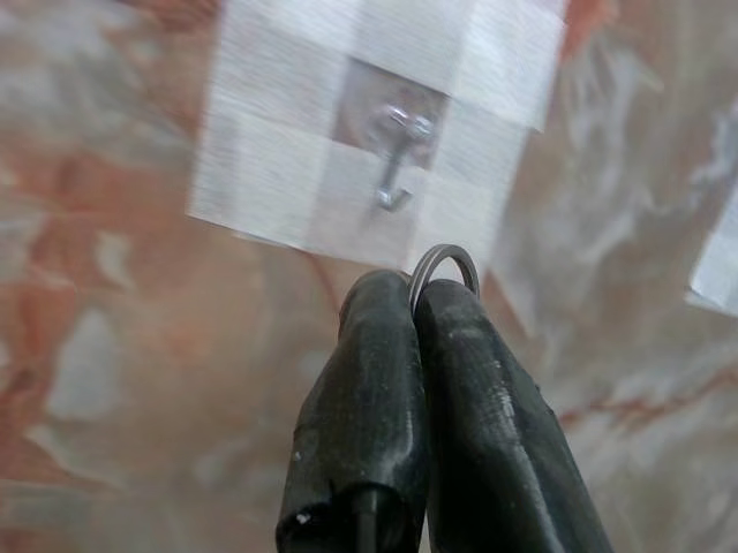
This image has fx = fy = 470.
How far off is the small metal hook @ (394,161) from whoever took this picture? Answer in a sentence.

It's roughly 142 mm from the lens.

How far off is the spot at (697,116) from whoever took this picture? Answer in a sentence.

It's roughly 179 mm from the lens.

How far off is the spot at (308,50) from whoever took this picture? Answer in a sentence.

It's roughly 126 mm from the lens.

How far off is the spot at (152,96) from whoever took this picture? Answer in a sentence.

It's roughly 119 mm from the lens.

How far off is the spot at (518,101) from whoever took this picture? Answer in a sentence.

It's roughly 151 mm from the lens.

How far off is the spot at (221,422) from whoever took this picture? Answer in a sentence.

It's roughly 150 mm from the lens.

Which one is more in the foreground, the spot at (662,406) or the spot at (24,51)? Answer in a sentence.

I'd say the spot at (24,51).

How far are the small metal hook @ (394,161) and the spot at (662,406) from each other? Tell me briefly.

About 183 mm.

